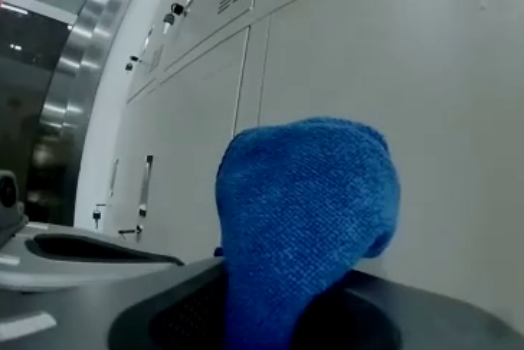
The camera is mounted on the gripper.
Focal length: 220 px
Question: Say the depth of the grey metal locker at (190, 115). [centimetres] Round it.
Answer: ~28 centimetres.

